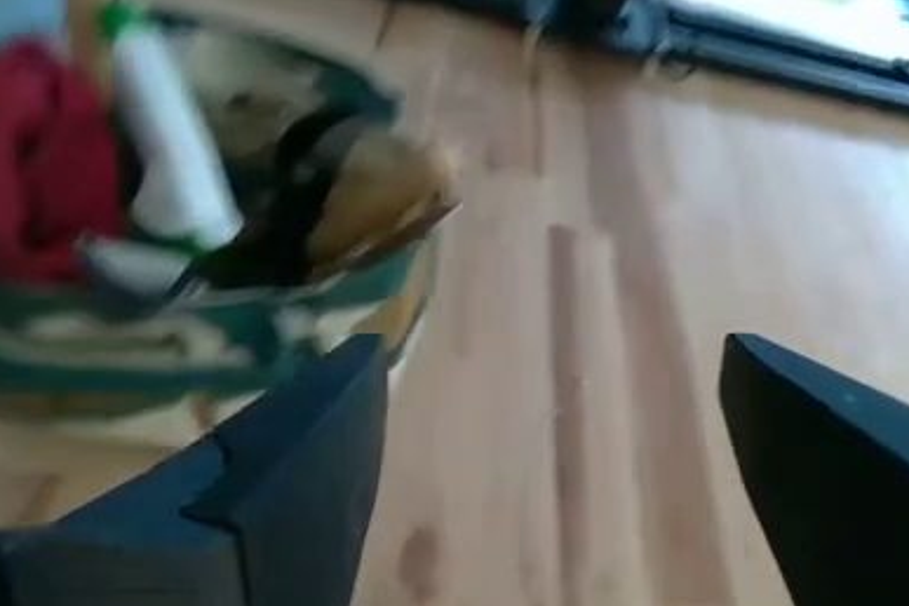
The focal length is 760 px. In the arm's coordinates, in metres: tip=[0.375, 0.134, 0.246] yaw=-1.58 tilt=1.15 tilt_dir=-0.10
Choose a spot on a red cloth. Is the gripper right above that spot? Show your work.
Red cloth: at (24, 160)
Where the gripper would land: below the image
Offset right in the image ≈ -0.155 m
Offset up in the image ≈ 0.135 m
Image right, in the arm's axes = (cos(yaw), sin(yaw)) = (cos(-1.58), sin(-1.58)) = (-0.009, -1.000)
Image up, in the arm's axes = (-sin(yaw), cos(yaw)) = (1.000, -0.009)
Move = offset right × image right + offset up × image up = -0.155 × (-0.009, -1.000) + 0.135 × (1.000, -0.009) = (0.136, 0.154) m
Goal = tip + move = (0.375, 0.134) + (0.136, 0.154) = (0.511, 0.288) m
Distance to move = √(0.136² + 0.154²) = 0.205 m
Lined up (within 0.02 m)? 0.205 ≥ 0.02, so no
